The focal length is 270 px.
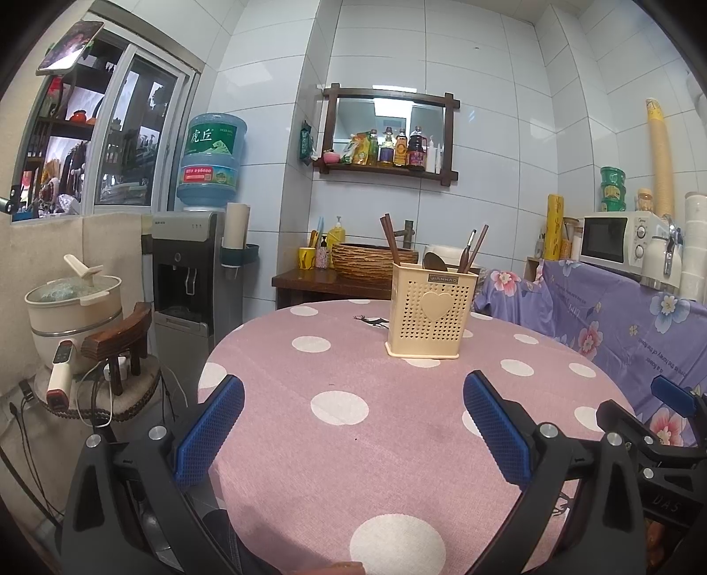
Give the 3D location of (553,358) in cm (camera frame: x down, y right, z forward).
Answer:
(13.4, 43.8, 46.7)

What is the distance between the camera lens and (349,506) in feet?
0.551

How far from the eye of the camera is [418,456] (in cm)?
22.9

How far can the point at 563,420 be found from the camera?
26.1cm

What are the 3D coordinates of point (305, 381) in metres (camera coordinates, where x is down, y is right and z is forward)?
(0.115, -0.066, 0.353)

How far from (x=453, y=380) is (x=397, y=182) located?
1.224 m

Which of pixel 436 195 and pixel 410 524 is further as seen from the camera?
pixel 436 195

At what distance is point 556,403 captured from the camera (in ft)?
0.996

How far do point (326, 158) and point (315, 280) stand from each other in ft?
2.256

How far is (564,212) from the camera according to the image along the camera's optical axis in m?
1.166

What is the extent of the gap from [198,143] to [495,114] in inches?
61.20

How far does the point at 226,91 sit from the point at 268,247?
0.872 metres

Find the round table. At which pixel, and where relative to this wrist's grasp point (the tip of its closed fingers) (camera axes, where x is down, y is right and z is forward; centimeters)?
(398, 465), offset (12.3, 4.2, 8.7)

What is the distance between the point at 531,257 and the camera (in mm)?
1306

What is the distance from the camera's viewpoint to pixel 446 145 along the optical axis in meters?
1.243

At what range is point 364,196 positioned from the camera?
1392 mm

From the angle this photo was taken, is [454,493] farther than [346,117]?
No

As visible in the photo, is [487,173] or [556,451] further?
[487,173]
